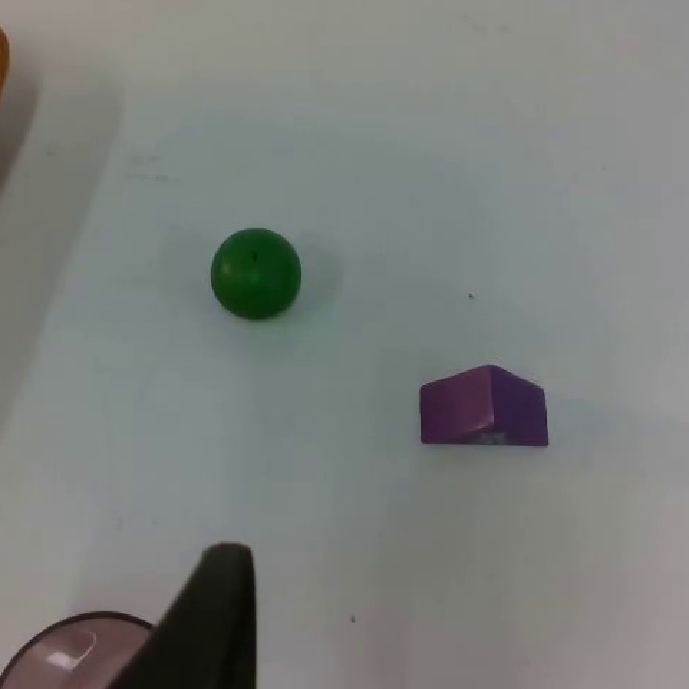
A straight line from the purple triangular block at [481, 405] to the green ball at [254, 272] would be 0.122 m long.
Measured from the camera, the farther of the green ball and the translucent cup is the green ball.
The estimated width of the green ball is 0.044 m.
